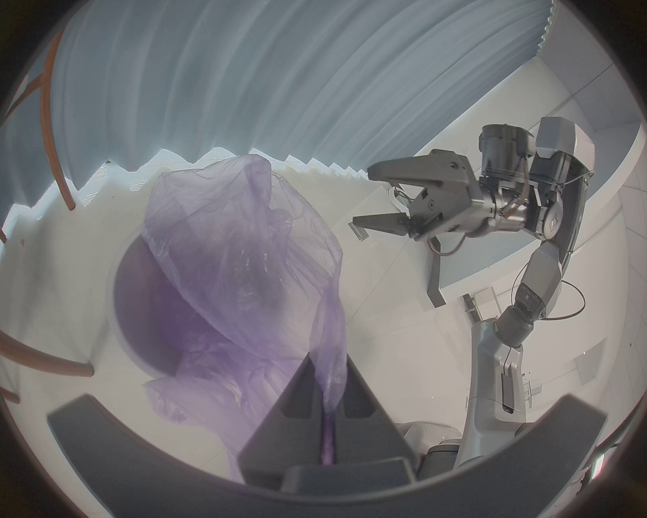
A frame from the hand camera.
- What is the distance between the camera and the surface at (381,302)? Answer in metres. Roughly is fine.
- 0.77 m from the camera.
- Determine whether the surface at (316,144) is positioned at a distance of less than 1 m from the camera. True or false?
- True
